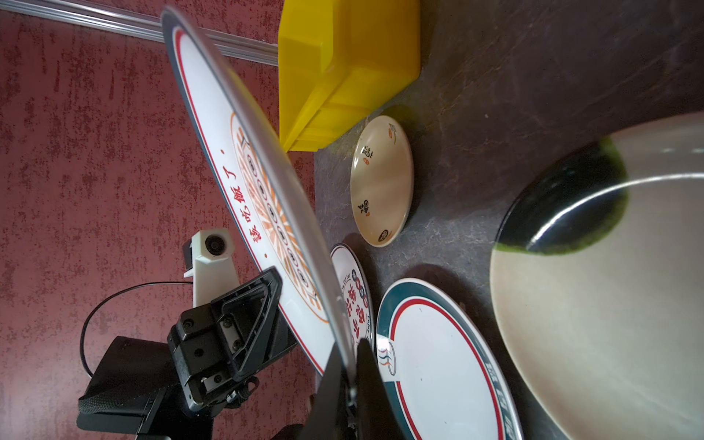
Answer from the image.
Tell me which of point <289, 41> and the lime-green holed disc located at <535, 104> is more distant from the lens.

I can't spot any lime-green holed disc.

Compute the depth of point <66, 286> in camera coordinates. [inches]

The camera sees point <66, 286> at a depth of 19.4 in.

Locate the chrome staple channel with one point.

I don't see any chrome staple channel in this image.

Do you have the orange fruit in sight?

No.

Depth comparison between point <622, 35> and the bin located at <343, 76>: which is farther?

Of point <622, 35> and the bin located at <343, 76>, the one farther from the camera is the bin located at <343, 76>.

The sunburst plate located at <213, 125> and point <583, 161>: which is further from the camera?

For the sunburst plate located at <213, 125> versus point <583, 161>, the deeper object is the sunburst plate located at <213, 125>.

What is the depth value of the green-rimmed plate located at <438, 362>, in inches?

The distance from the camera to the green-rimmed plate located at <438, 362> is 9.1 in.

